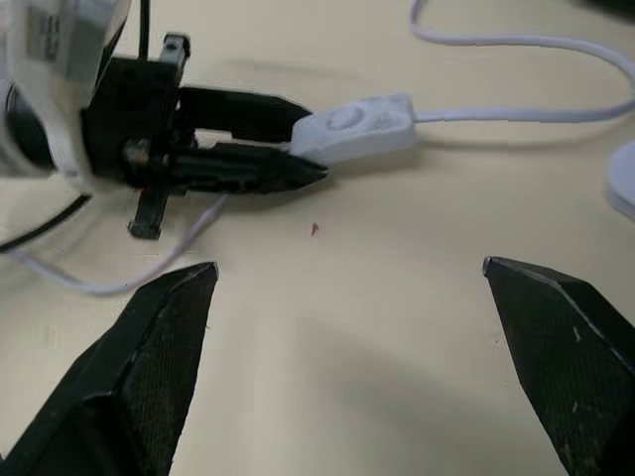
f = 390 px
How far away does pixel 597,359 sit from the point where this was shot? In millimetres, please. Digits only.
62
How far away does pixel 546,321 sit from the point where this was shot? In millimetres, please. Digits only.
75
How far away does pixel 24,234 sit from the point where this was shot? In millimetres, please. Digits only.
225
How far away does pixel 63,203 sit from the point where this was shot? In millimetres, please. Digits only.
233
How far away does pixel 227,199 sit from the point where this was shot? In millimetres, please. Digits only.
210
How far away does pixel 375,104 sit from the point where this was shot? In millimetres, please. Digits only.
180
